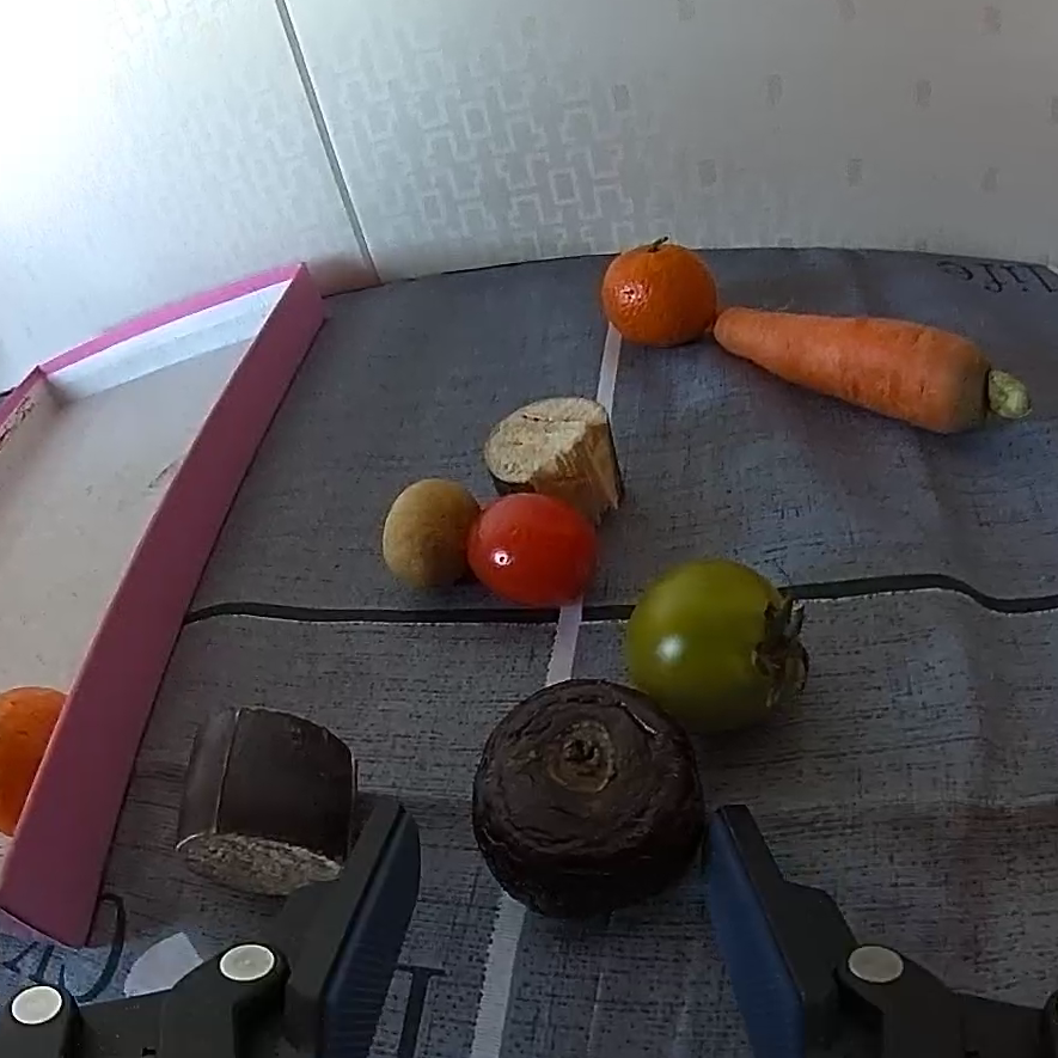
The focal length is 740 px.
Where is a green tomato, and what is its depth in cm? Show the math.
Location: (710, 643)
Endpoints: (647, 588), (785, 701)
Size in the image = sqrt((785 - 647)^2 + (701 - 588)^2) = 178 px
True size: about 3.2 cm
Depth = focal length * true size / size in the image = 740 * 3.2 / 178 = 13.3 cm
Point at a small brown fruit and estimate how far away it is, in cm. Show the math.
Location: (429, 530)
Endpoints: (417, 589), (439, 478)
Size in the image = sqrt((439 - 417)^2 + (589 - 478)^2) = 113 px
True size: about 2.8 cm
Depth = focal length * true size / size in the image = 740 * 2.8 / 113 = 18.3 cm
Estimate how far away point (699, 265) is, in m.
0.22
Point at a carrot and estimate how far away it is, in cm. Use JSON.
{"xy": [863, 366], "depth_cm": 18.4}
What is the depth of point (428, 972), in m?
0.12
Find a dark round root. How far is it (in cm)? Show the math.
Location: (588, 799)
Endpoints: (473, 834), (697, 762)
Size in the image = sqrt((697 - 473)^2 + (834 - 762)^2) = 235 px
True size: about 3.9 cm
Depth = focal length * true size / size in the image = 740 * 3.9 / 235 = 12.3 cm
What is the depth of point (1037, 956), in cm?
10.0
